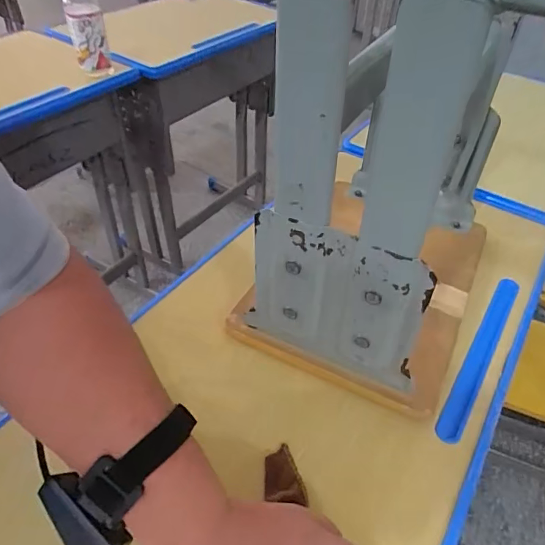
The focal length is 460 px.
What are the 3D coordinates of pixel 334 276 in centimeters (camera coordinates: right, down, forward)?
(5.4, 0.3, 38.5)

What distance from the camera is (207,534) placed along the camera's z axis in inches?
11.61

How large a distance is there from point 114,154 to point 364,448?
101.7 centimetres

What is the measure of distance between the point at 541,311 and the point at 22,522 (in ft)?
3.249

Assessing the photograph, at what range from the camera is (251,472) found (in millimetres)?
410

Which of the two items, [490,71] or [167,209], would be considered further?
[167,209]

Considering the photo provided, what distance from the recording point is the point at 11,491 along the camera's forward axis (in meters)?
0.386

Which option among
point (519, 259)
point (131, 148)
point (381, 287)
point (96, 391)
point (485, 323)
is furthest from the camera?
point (131, 148)

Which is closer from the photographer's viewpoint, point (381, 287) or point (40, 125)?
point (381, 287)

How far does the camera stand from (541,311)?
970 mm

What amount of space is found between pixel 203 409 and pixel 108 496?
161mm

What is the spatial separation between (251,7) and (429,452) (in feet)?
4.024

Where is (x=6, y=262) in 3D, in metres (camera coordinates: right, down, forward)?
(-0.151, -0.006, 0.270)

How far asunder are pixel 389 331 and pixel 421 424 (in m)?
0.108

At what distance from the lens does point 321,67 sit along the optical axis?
103.3 centimetres

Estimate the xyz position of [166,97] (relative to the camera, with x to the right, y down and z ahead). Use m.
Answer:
(-0.254, -0.421, 1.101)

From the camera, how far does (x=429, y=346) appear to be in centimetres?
45.8

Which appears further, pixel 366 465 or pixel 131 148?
pixel 131 148

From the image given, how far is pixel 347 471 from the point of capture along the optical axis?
40.9 centimetres

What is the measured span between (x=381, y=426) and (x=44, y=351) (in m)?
0.298

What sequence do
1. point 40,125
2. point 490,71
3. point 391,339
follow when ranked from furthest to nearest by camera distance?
point 40,125
point 490,71
point 391,339

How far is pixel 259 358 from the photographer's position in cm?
49.7

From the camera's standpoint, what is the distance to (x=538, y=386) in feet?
2.701
